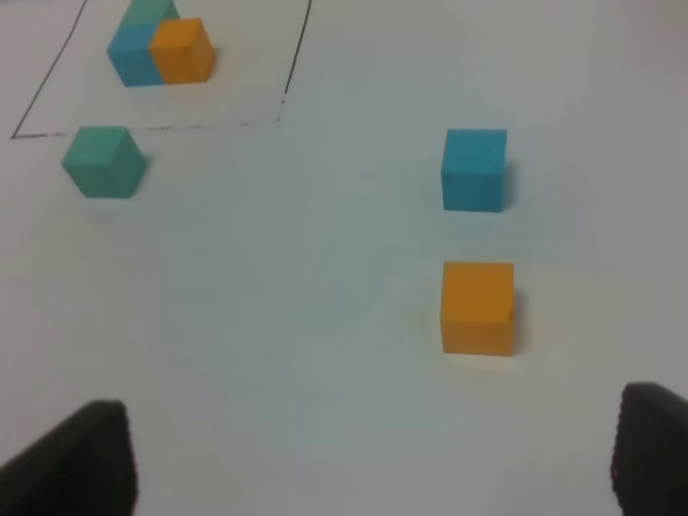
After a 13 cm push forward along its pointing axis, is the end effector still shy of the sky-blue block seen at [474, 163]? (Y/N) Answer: Y
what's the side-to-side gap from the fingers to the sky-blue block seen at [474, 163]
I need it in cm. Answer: 8 right
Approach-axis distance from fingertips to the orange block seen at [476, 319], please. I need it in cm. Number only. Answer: 21
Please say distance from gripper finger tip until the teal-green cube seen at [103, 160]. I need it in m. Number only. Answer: 0.40
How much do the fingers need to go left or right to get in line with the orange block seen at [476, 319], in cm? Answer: 7 right
